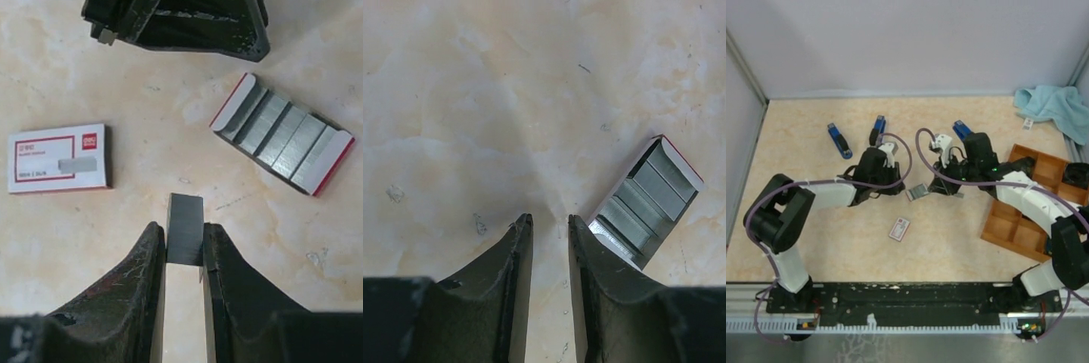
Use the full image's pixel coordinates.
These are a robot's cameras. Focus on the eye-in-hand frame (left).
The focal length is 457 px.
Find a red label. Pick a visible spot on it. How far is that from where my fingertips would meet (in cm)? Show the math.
Where the fingertips would meet: at (189, 233), depth ≈ 14.9 cm
Red label: at (59, 159), depth ≈ 28.1 cm
Ahead = object depth − fingertip depth = 28.1 − 14.9 = 13.2 cm
Right of the fingertips ≈ -8.4 cm
Down from the fingertips ≈ -2.7 cm
Straight-line distance = √(ahead² + right² + down²) = √(13.2² + (-8.4)² + (-2.7)²) = 15.9 cm
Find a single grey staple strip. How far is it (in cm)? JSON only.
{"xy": [184, 218], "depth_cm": 16.1}
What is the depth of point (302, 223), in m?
0.253
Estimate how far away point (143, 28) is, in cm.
21.2
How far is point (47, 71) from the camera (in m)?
0.304
